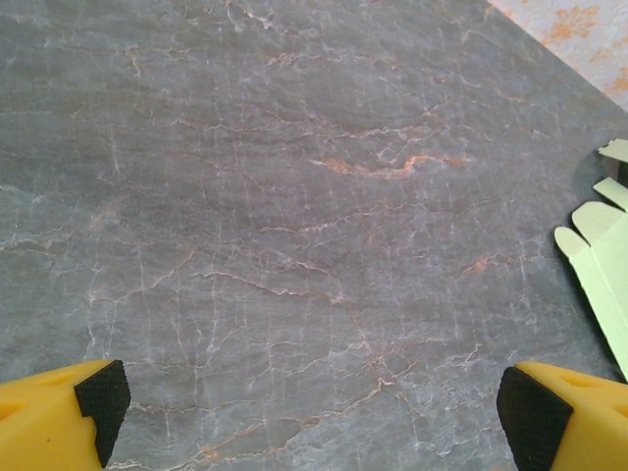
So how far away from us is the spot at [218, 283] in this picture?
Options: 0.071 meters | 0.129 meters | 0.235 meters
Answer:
0.235 meters
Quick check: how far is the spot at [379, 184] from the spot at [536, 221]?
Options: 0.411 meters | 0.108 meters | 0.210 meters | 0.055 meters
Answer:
0.210 meters
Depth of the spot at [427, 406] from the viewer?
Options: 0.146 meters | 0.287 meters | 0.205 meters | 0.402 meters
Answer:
0.287 meters
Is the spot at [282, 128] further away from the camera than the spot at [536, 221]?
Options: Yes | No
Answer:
No
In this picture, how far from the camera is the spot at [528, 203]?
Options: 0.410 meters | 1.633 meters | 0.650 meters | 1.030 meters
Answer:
0.410 meters
